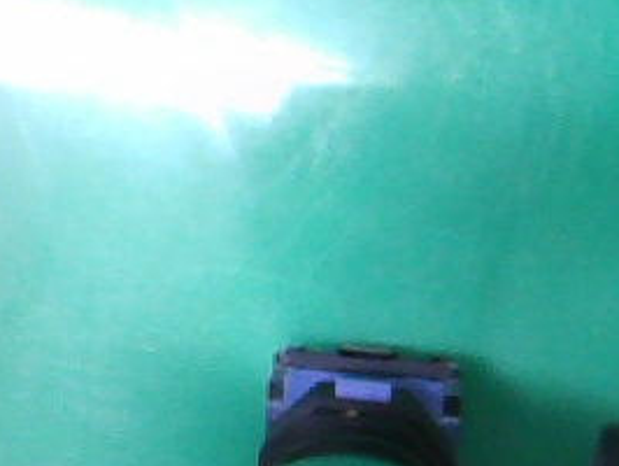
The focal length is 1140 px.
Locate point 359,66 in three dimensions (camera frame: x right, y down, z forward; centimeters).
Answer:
(0.9, -2.9, 20.2)

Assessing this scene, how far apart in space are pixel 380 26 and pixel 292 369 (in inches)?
2.45

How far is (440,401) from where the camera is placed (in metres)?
0.189

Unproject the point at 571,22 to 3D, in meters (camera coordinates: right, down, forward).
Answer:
(0.045, -0.036, 0.200)

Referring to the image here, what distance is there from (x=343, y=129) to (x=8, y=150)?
0.060 m

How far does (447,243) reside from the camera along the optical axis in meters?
0.204

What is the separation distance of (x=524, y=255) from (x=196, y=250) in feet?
0.191

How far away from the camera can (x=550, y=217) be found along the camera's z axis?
20.3cm

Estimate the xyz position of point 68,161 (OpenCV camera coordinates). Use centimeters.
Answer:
(-4.3, -1.3, 20.4)

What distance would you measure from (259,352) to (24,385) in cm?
4.3

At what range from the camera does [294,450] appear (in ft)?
0.530

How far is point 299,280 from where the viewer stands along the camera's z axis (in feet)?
0.671

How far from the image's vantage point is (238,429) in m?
0.206

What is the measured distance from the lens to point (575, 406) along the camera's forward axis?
0.668ft

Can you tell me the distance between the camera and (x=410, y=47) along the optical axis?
202 millimetres

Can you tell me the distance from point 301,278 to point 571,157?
5.2cm

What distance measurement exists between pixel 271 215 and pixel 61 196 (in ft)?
0.124

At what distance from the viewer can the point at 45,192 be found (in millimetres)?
205
